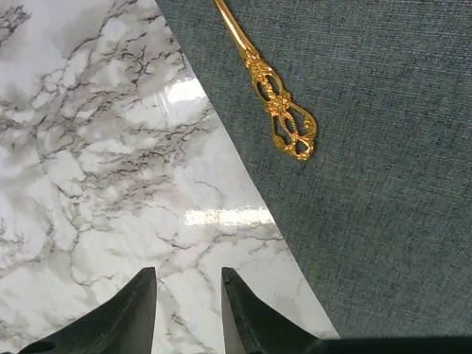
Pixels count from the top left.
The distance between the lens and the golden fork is 20.4 centimeters.
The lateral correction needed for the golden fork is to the right.
